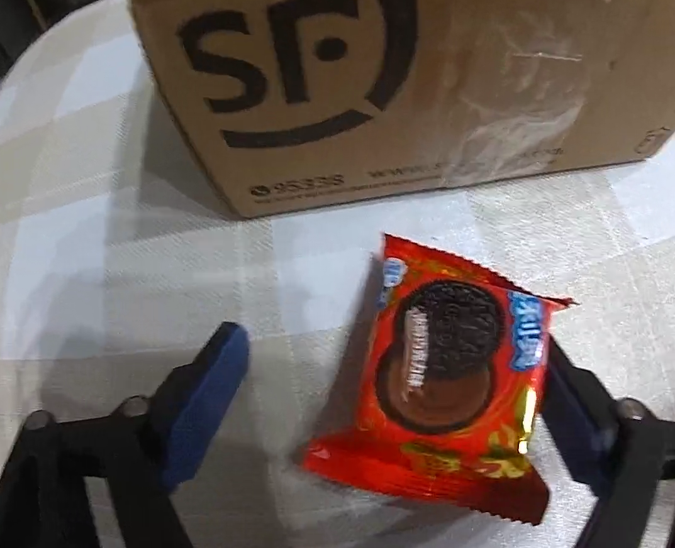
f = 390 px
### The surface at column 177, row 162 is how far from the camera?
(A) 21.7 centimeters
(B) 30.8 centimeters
(A) 21.7 centimeters

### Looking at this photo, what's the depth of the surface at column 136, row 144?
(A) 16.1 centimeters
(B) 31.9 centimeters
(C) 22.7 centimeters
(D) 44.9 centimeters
(C) 22.7 centimeters

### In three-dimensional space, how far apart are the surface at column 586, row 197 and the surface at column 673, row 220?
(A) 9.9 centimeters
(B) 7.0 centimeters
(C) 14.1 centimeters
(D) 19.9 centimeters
(B) 7.0 centimeters

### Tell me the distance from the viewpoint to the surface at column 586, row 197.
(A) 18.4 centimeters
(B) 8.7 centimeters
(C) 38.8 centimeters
(A) 18.4 centimeters

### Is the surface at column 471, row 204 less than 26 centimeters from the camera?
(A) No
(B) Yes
(B) Yes

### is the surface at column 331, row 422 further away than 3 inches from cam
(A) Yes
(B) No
(A) Yes

